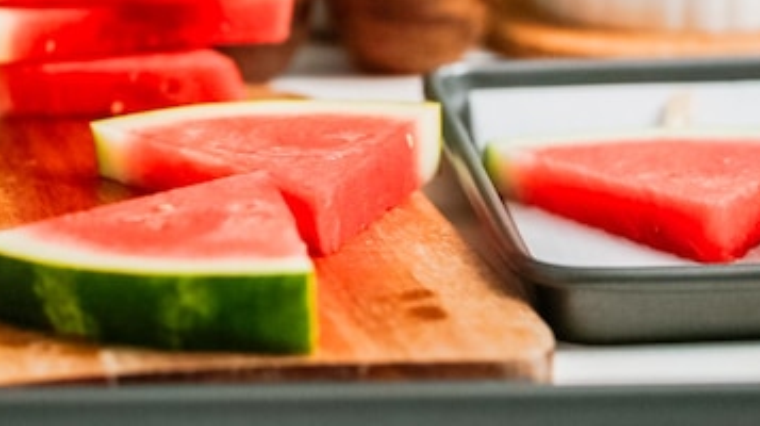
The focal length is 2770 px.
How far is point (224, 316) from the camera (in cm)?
90.5
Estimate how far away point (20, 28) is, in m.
1.150
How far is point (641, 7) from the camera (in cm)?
126.5
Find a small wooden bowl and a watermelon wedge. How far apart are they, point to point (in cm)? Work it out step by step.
Small wooden bowl: at (409, 13), depth ~ 122.8 cm
Watermelon wedge: at (661, 184), depth ~ 99.5 cm
Gap in the image plane ~ 9.7 cm
Depth gap = 122.8 - 99.5 = 23.3 cm
Straight-line distance = sqrt(gap in the image plane**2 + depth gap**2) = sqrt(9.7**2 + 23.3**2) = 25.2 cm
